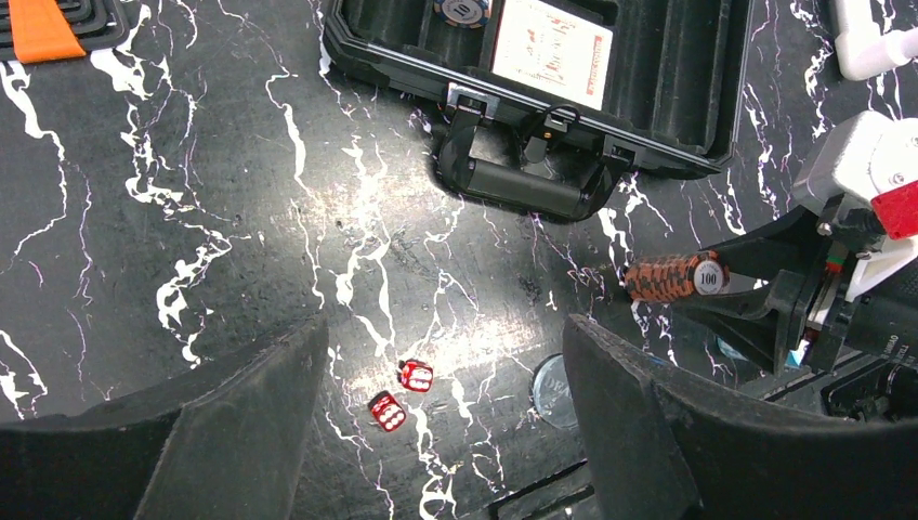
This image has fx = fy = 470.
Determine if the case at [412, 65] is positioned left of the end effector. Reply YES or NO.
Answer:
YES.
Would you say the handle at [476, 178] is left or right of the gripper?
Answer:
Right.
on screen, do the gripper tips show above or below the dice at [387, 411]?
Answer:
Above.
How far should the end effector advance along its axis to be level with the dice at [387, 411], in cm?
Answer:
4.2cm.
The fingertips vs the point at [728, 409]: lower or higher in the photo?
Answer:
Higher.
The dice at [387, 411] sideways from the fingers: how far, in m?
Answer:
Left: 0.040m.
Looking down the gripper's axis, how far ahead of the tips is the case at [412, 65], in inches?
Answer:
7.8in.
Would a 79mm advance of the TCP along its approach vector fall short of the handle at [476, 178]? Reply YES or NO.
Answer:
YES.
